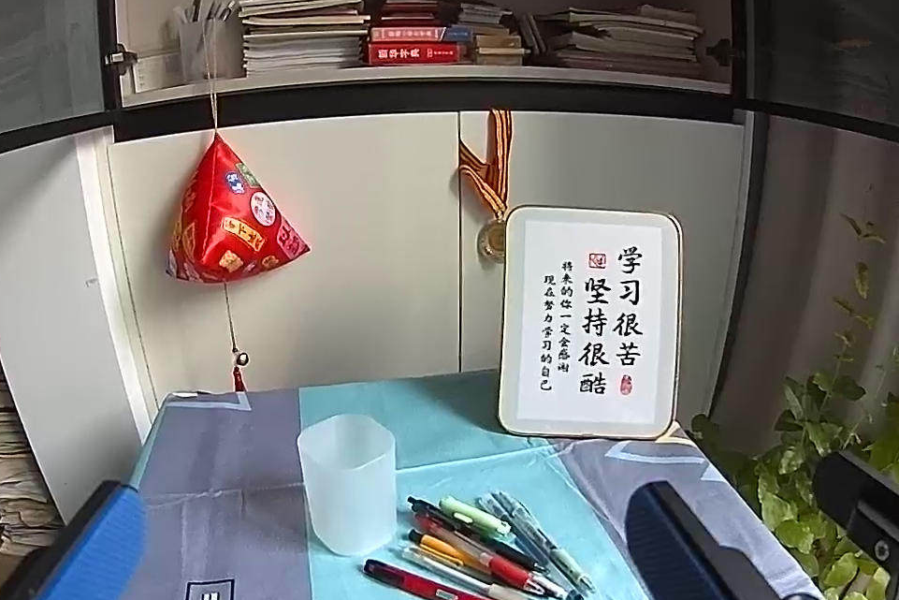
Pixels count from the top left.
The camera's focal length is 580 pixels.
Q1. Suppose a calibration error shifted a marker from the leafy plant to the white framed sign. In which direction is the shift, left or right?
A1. left

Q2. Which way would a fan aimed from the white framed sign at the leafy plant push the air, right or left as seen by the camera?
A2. right

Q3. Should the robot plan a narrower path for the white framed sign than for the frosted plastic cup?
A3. no

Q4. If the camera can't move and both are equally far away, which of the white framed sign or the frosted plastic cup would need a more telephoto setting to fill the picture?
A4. the frosted plastic cup

